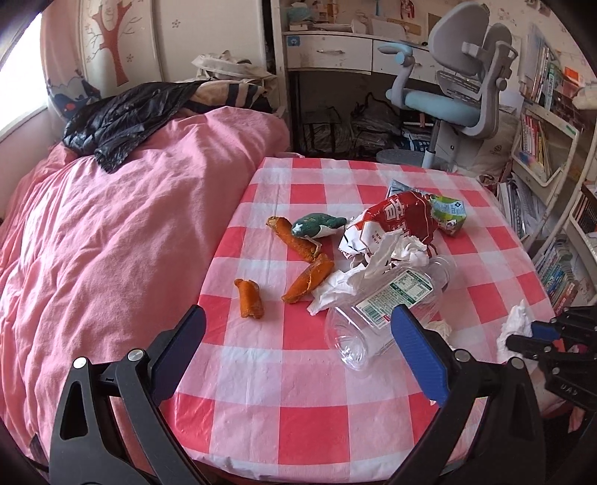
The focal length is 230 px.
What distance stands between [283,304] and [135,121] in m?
0.695

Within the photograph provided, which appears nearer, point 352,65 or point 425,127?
point 352,65

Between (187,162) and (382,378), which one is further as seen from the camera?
(187,162)

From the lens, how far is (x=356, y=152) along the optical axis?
139.3 centimetres

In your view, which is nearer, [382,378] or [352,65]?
[382,378]

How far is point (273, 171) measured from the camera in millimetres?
421

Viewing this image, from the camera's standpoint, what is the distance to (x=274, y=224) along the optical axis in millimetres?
297

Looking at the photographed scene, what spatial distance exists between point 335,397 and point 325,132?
1425 mm

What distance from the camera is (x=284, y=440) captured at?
0.135 metres

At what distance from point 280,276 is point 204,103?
1.974 feet

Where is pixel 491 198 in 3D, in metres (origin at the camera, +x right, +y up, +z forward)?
(0.423, 0.097, 0.361)

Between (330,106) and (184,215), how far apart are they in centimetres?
154.7

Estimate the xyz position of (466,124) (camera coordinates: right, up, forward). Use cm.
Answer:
(56.9, 39.8, 54.0)

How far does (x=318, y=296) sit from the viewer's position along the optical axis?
236 millimetres

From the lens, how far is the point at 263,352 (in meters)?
0.196

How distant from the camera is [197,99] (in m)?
0.545

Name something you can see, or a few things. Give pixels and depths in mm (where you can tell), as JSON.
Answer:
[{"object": "green-white wrapper", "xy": [449, 214], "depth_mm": 283}, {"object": "grey-blue chair", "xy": [448, 97], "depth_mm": 555}, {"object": "clear plastic bottle", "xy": [377, 310]}, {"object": "black plastic bag", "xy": [119, 119], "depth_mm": 500}, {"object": "red snack bag", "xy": [396, 224]}, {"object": "desk", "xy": [328, 52], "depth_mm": 813}]

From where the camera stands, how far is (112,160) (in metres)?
0.391
